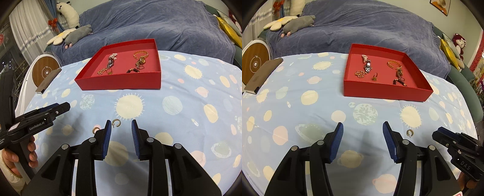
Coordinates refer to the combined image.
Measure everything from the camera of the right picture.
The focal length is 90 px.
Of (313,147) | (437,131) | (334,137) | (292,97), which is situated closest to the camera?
(313,147)

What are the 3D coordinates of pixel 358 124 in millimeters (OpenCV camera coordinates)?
(-9, 44, 179)

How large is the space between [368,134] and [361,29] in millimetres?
901

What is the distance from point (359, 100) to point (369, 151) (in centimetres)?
11.3

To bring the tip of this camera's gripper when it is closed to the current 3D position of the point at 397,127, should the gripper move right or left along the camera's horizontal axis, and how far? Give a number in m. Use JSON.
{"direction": "right", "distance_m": 0.073}

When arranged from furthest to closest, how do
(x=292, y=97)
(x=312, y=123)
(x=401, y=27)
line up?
(x=401, y=27) → (x=292, y=97) → (x=312, y=123)

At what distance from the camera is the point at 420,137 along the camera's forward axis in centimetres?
17.7

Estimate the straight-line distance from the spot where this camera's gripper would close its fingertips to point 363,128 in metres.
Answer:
0.048

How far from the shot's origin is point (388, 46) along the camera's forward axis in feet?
2.203

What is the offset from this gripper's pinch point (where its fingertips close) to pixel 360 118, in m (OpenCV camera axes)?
(-0.007, 0.001, 0.056)

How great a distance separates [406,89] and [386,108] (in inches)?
2.54

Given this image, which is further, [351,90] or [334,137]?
[351,90]

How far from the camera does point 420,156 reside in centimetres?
6.1

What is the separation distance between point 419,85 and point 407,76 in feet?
0.200

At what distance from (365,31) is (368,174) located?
942mm

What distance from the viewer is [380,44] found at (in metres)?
0.664

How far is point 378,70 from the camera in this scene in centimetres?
30.5

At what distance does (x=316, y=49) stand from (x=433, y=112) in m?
0.905

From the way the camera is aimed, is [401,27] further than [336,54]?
Yes

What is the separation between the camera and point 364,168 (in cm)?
12.8

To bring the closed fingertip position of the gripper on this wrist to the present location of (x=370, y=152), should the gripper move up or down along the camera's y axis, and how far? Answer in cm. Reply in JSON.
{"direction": "down", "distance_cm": 5.5}

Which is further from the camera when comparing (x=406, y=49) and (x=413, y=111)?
(x=406, y=49)

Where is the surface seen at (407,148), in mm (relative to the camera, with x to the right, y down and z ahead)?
(38, 40, 67)

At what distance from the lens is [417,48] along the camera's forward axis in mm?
705

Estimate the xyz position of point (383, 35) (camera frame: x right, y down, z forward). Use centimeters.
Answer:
(17.2, -58.4, 66.9)

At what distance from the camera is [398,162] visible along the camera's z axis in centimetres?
6.4

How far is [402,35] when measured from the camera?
0.818 m
